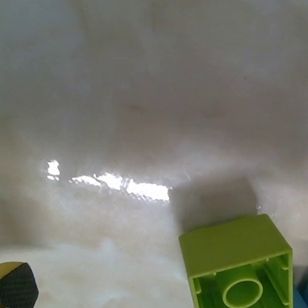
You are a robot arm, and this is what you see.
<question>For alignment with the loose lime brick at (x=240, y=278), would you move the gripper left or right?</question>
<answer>right</answer>
